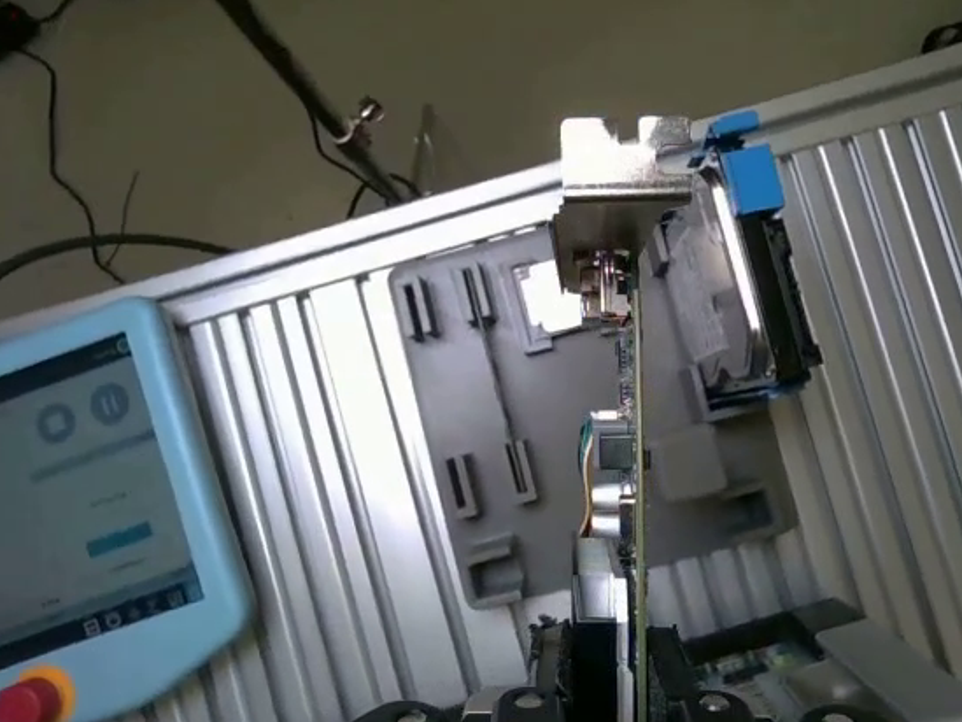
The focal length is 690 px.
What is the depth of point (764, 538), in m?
0.424
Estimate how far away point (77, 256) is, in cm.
130.7
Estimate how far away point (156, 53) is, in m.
1.333
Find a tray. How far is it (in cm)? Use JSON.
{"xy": [447, 412], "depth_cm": 42.4}
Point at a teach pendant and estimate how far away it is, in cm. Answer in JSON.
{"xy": [79, 482], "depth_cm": 40.1}
